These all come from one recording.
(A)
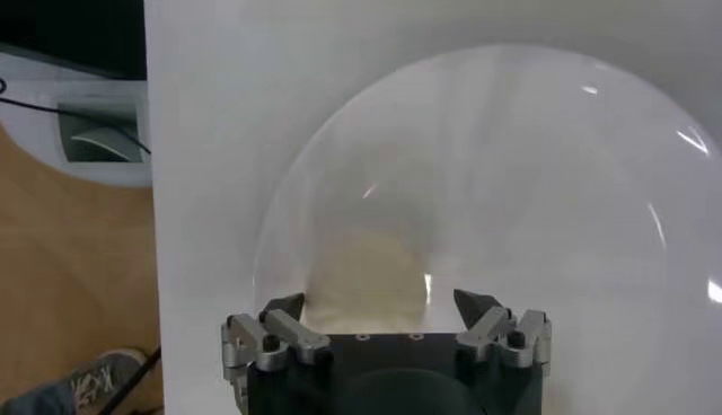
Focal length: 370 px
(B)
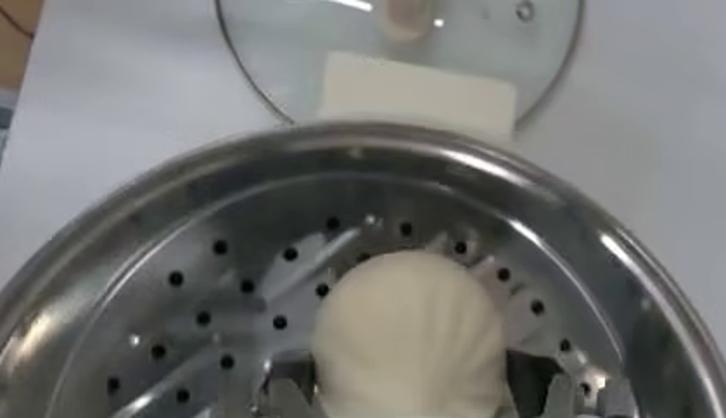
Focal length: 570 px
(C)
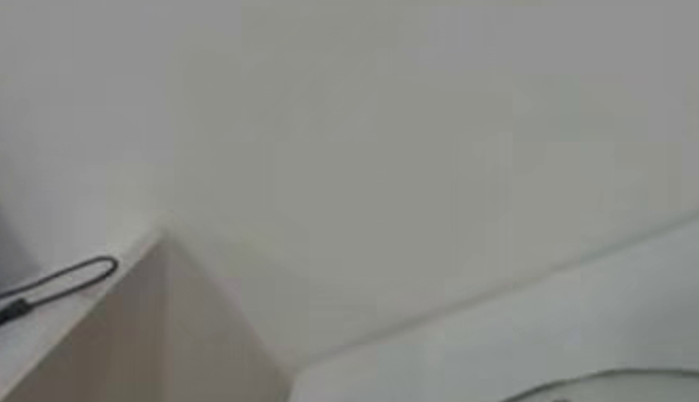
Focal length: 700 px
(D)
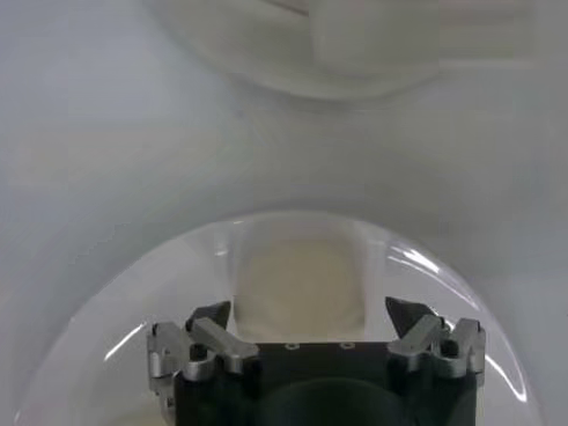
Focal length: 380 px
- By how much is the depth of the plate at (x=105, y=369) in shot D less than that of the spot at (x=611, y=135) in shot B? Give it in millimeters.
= 217
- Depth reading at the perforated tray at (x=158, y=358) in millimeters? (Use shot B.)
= 255
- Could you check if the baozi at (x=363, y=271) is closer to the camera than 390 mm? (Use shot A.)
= Yes.
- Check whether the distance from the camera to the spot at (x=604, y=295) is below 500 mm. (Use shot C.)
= No.
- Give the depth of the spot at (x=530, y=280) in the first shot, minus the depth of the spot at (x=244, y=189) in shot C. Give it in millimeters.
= -449
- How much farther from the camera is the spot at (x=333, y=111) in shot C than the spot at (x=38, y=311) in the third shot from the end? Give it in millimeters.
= 443
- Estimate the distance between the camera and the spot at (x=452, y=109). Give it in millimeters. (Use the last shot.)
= 269
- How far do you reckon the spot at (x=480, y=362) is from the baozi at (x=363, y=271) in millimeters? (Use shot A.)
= 106
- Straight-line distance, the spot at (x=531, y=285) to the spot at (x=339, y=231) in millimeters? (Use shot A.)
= 132
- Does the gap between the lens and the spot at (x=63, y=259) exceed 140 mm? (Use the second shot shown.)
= Yes.
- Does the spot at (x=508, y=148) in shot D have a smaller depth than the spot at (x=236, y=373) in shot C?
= Yes.
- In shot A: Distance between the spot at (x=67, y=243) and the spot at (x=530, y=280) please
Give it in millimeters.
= 1241
